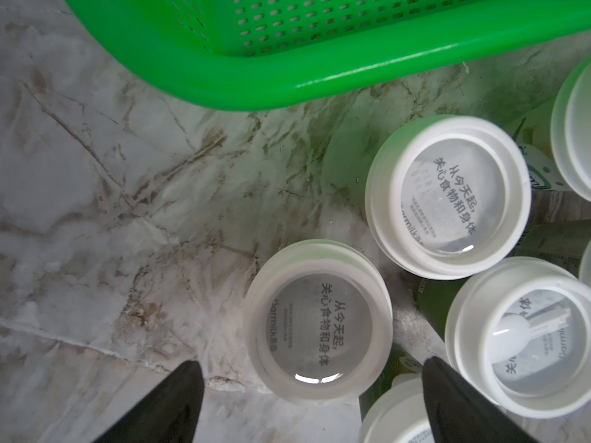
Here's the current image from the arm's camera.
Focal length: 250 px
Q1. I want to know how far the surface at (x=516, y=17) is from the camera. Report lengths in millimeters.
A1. 79 mm.

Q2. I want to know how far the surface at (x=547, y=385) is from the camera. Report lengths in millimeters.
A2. 109 mm.

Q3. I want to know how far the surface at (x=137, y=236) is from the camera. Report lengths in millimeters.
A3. 184 mm.

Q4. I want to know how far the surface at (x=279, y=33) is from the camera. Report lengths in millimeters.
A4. 171 mm.

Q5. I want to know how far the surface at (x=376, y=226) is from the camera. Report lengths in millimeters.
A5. 111 mm.

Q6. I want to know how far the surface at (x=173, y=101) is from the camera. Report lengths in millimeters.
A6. 181 mm.

